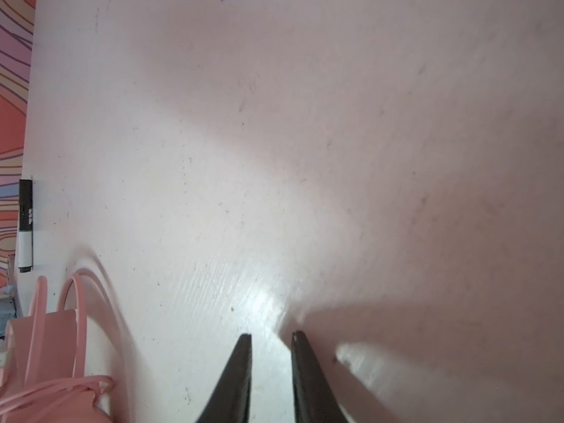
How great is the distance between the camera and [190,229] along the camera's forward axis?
0.139 meters

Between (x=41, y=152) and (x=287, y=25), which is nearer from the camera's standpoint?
(x=287, y=25)

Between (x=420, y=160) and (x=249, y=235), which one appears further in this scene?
(x=249, y=235)

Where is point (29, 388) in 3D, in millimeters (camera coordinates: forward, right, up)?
(153, -171, -112)

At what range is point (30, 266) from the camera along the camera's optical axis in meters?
0.382

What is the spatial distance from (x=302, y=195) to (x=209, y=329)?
0.089 meters

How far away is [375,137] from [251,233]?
6.5cm

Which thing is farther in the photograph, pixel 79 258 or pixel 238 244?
pixel 79 258

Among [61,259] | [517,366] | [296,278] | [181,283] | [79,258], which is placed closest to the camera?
[517,366]

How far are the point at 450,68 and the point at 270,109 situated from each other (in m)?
0.065

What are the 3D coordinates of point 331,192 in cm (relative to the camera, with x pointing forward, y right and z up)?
(9.0, 1.8, 0.7)

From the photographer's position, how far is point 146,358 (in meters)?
0.168

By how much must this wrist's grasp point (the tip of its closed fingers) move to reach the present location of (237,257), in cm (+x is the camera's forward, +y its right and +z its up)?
(2.3, -1.7, 2.9)

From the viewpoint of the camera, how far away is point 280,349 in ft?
0.341

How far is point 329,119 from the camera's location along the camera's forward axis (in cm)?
9.0

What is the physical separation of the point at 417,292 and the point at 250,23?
0.128 m

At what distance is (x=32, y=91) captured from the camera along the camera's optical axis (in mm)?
387

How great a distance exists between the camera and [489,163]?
66 millimetres

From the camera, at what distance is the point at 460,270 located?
2.74 inches

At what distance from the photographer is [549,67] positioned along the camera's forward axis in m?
0.060

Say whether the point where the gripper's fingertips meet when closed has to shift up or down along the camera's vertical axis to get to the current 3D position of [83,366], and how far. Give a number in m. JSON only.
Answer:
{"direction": "down", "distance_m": 0.064}

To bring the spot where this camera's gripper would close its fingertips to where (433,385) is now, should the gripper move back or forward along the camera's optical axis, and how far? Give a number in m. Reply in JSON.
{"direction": "back", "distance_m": 0.021}

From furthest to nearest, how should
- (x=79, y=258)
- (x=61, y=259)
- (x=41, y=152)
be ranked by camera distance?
(x=41, y=152)
(x=61, y=259)
(x=79, y=258)

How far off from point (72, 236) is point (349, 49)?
0.332 meters

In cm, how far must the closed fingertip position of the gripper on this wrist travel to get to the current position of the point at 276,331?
1.1

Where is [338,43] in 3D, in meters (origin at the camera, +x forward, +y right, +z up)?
(0.088, 0.021, 0.058)

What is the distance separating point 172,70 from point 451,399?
19.7 cm
